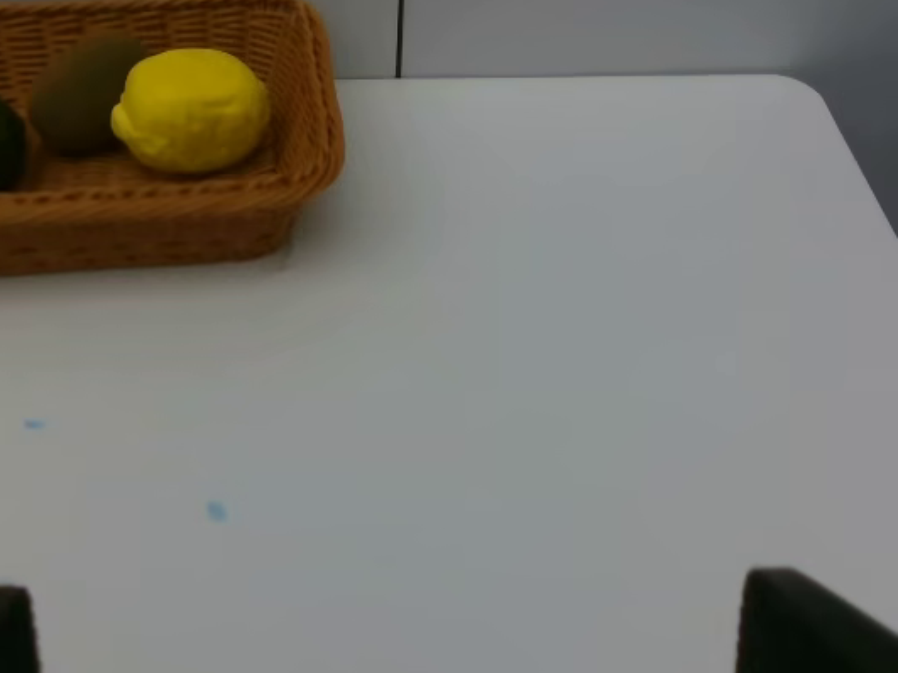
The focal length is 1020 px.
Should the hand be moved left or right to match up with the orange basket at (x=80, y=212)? left
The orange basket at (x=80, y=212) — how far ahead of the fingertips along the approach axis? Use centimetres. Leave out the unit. 37.3
